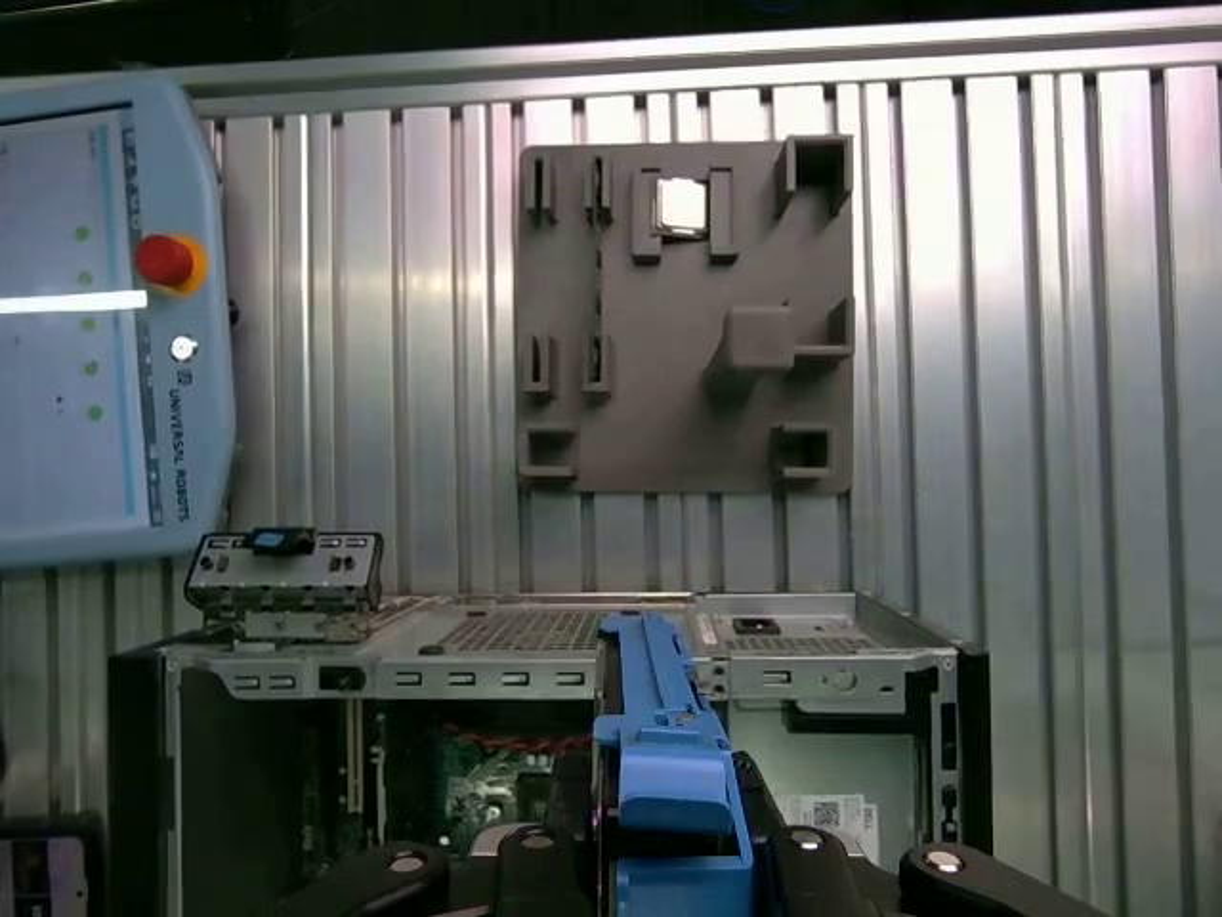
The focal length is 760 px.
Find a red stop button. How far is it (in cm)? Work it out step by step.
Location: (163, 258)
Edges: (165, 235), (165, 285)
Size in pixels = 285 − 235 = 50 px
Actual size ≈ 2.8 cm
Depth = focal length × actual size ÷ size in pixels = 760 × 2.8 ÷ 50 = 42.6 cm
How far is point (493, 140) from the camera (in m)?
0.48
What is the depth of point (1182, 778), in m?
0.45
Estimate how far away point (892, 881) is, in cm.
10.9
